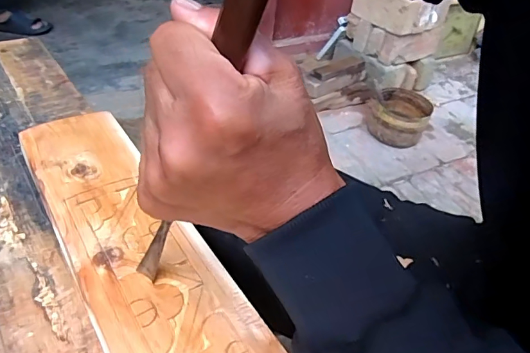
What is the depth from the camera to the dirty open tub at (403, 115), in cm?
132.6
